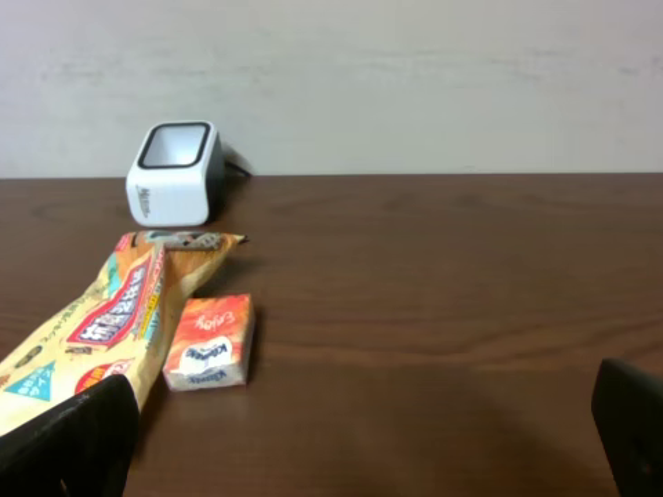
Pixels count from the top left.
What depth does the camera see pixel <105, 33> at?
55.3 cm

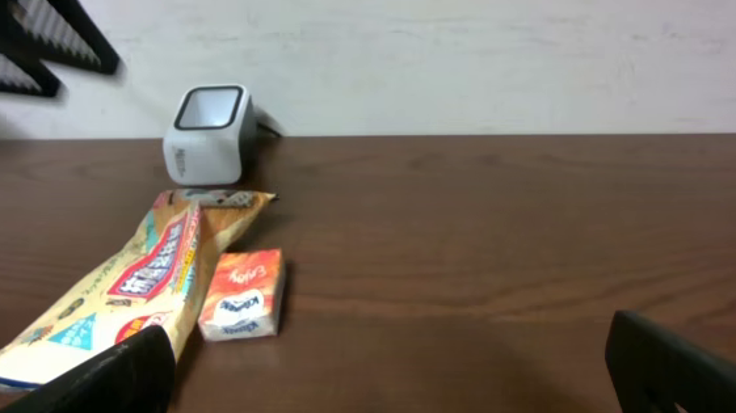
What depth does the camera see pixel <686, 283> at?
32.6 cm

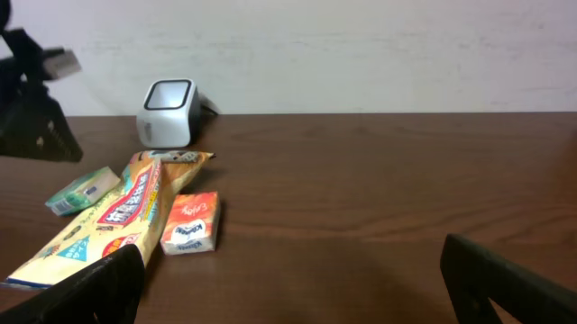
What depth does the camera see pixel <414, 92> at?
57.3 cm

